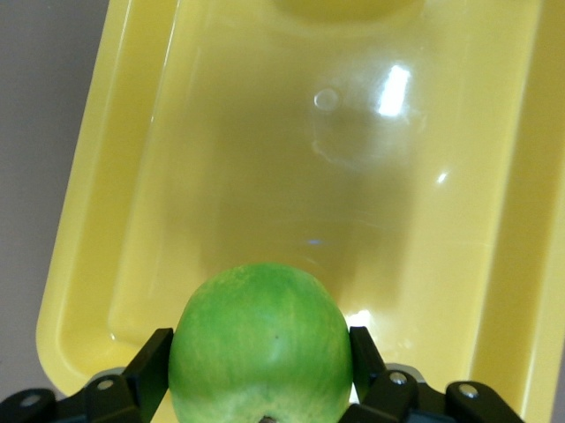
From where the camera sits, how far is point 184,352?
12.7cm

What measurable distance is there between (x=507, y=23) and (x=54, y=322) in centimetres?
30.4

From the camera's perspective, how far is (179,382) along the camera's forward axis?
0.411 feet

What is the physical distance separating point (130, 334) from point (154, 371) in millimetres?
95

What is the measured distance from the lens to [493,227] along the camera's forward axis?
188 millimetres

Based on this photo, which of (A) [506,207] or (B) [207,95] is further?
(B) [207,95]

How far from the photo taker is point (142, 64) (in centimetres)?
20.4

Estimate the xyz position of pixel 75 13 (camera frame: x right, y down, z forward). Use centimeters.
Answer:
(-14.1, -13.5, 22.9)

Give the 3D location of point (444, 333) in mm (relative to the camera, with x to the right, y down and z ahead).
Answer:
(88, 67, 187)

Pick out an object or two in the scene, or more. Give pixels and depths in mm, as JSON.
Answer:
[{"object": "small round bright green apple", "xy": [261, 345], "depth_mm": 120}]

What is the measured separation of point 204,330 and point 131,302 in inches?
4.17

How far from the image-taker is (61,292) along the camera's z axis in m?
0.186

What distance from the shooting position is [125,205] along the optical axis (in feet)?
0.690

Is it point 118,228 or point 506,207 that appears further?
point 118,228

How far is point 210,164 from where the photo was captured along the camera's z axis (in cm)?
20.9

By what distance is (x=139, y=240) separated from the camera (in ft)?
0.695

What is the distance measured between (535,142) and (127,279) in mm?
246

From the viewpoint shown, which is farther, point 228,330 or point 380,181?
point 380,181
